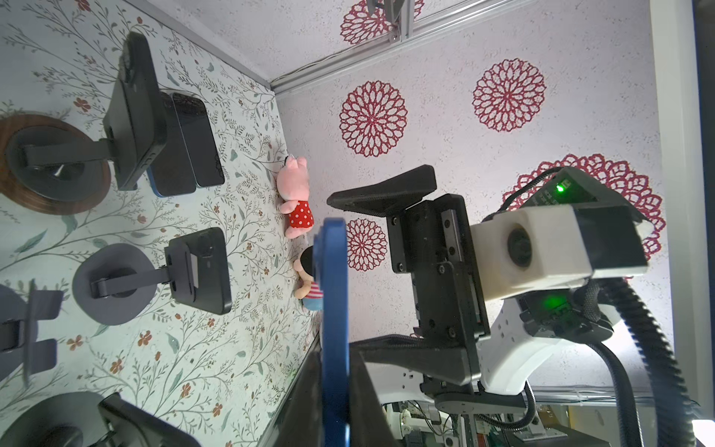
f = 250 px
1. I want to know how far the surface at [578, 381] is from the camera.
29.0in
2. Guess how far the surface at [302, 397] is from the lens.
2.7in
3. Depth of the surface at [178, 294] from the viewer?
11.0in
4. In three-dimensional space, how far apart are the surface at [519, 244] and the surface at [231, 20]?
25.2in
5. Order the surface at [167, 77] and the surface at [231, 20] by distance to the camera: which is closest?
the surface at [167, 77]
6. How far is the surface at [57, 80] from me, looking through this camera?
10.6in
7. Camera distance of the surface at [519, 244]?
5.1in
